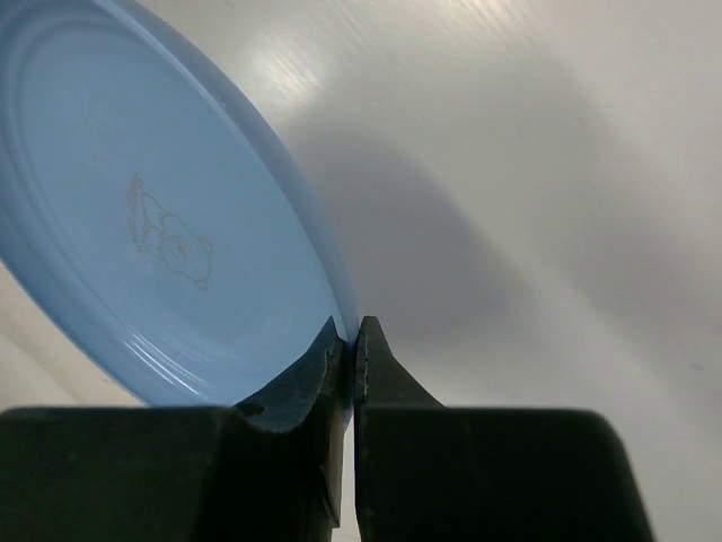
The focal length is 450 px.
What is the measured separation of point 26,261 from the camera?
0.206 metres

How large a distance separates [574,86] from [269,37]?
0.178 metres

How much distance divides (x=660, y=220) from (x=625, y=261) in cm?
2.7

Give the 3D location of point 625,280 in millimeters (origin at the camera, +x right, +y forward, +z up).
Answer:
(143, 247, -7)

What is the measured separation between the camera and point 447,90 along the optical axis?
244 millimetres

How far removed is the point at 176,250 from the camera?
17.9 cm

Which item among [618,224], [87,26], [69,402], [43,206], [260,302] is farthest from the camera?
[69,402]

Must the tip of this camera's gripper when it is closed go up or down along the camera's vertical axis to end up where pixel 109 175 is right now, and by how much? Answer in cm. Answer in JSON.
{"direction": "up", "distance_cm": 5.5}

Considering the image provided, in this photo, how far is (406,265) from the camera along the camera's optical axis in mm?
285

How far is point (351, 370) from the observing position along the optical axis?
0.095 m

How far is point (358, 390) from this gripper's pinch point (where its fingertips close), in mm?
63

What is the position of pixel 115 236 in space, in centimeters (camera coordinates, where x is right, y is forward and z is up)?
(-11.0, 19.0, 1.4)

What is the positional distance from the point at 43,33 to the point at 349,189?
0.556 ft

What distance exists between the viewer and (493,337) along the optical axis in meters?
0.284

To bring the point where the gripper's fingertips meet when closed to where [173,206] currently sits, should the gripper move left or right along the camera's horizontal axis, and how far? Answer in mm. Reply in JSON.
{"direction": "left", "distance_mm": 69}

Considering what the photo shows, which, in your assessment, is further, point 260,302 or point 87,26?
point 260,302

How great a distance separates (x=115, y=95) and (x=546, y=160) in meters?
0.202

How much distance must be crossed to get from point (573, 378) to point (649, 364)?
4.3cm

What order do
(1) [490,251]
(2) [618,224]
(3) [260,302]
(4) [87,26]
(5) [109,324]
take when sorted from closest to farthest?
(4) [87,26] < (3) [260,302] < (5) [109,324] < (2) [618,224] < (1) [490,251]

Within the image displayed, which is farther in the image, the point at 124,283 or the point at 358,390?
the point at 124,283

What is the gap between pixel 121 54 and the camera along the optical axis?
0.134 meters

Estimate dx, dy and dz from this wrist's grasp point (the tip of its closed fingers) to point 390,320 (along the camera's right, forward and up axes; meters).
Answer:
(0.020, 0.154, -0.016)

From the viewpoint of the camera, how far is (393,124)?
0.850 feet

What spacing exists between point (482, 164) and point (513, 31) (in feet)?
0.224

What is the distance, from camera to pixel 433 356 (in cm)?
30.2

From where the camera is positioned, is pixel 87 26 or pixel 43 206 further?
pixel 43 206

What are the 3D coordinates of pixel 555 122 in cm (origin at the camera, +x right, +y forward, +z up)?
(9.7, 23.1, 7.7)
